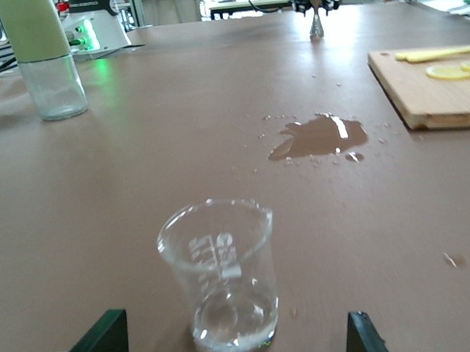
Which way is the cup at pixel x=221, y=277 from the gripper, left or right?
Left.
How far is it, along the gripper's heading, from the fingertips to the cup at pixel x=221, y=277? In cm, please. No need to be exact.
6 centimeters.
